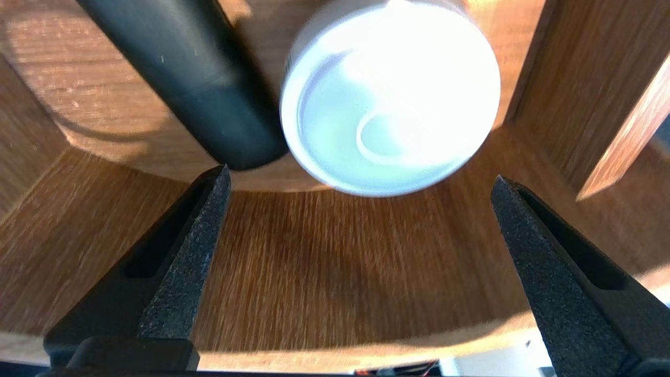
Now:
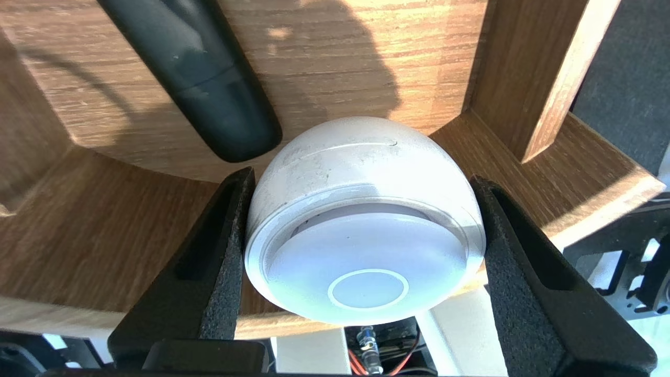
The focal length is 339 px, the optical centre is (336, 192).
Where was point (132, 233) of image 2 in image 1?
[123, 249]
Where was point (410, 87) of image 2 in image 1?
hidden
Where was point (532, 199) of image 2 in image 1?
hidden
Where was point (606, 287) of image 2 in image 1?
hidden
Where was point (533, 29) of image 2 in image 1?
[610, 28]
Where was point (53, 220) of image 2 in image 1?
[38, 235]
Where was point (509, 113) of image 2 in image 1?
[564, 134]
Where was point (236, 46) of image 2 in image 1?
[234, 45]
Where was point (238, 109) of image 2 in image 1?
[237, 117]
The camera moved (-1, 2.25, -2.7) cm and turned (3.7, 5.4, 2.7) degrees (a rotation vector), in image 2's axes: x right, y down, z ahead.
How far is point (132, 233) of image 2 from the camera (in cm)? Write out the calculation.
Match in image 1: (123, 249)
Lens distortion: small
With the camera's turn undone = (123, 249) rotated by (-3.7, -5.4, -2.7) degrees = (76, 288)
Parallax in x = 76 - 132 = -56 px
Pixels from centre = 76 - 336 = -260 px
Depth = (focal length * move right - pixels from centre * move ahead) / parallax = (339 * (-1) - (-260) * (-2.7)) / (-56) = (-339 - 702) / (-56) = -1041 / (-56) = 18.6 cm
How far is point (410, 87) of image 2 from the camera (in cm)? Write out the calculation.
Match in image 1: hidden, so can't triangulate
Depth by eye: about 20.7 cm
